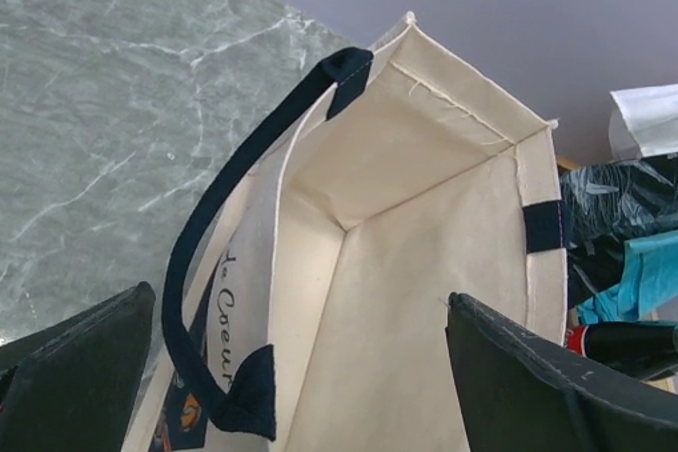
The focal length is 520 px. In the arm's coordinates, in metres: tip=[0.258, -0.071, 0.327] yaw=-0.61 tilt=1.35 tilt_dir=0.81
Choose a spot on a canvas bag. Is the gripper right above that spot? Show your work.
Canvas bag: at (396, 186)
Where the gripper would land: (78, 403)
Error right in the picture ≈ 0.212 m
Error up in the picture ≈ 0.197 m
Picture right, in the arm's axes = (cos(yaw), sin(yaw)) = (cos(-0.61), sin(-0.61)) = (0.820, -0.573)
Picture up, in the arm's axes = (-sin(yaw), cos(yaw)) = (0.573, 0.820)
Move = error right × picture right + error up × picture up = 0.212 × (0.820, -0.573) + 0.197 × (0.573, 0.820) = (0.287, 0.040) m
New position = tip + move = (0.258, -0.071) + (0.287, 0.040) = (0.545, -0.031) m
Distance to move = √(0.287² + 0.040²) = 0.290 m
Lined up (within 0.02 m)? 0.290 ≥ 0.02, so no
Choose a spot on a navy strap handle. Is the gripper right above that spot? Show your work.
Navy strap handle: at (243, 410)
Where the gripper would land: (78, 403)
Error right in the picture ≈ 0.020 m
Error up in the picture ≈ -0.023 m
Picture right, in the arm's axes = (cos(yaw), sin(yaw)) = (cos(-0.61), sin(-0.61)) = (0.820, -0.573)
Picture up, in the arm's axes = (-sin(yaw), cos(yaw)) = (0.573, 0.820)
Move = error right × picture right + error up × picture up = 0.020 × (0.820, -0.573) + (-0.023) × (0.573, 0.820) = (0.003, -0.030) m
New position = tip + move = (0.258, -0.071) + (0.003, -0.030) = (0.261, -0.101) m
Distance to move = √(0.003² + (-0.030)²) = 0.030 m
Lined up (within 0.02 m)? 0.030 ≥ 0.02, so no
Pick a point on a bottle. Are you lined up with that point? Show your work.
Bottle: at (648, 350)
Where the gripper would land: (78, 403)
Error right in the picture ≈ 0.405 m
Error up in the picture ≈ 0.055 m
Picture right, in the arm's axes = (cos(yaw), sin(yaw)) = (cos(-0.61), sin(-0.61)) = (0.820, -0.573)
Picture up, in the arm's axes = (-sin(yaw), cos(yaw)) = (0.573, 0.820)
Move = error right × picture right + error up × picture up = 0.405 × (0.820, -0.573) + 0.055 × (0.573, 0.820) = (0.364, -0.187) m
New position = tip + move = (0.258, -0.071) + (0.364, -0.187) = (0.622, -0.258) m
Distance to move = √(0.364² + (-0.187)²) = 0.409 m
Lined up (within 0.02 m)? 0.409 ≥ 0.02, so no
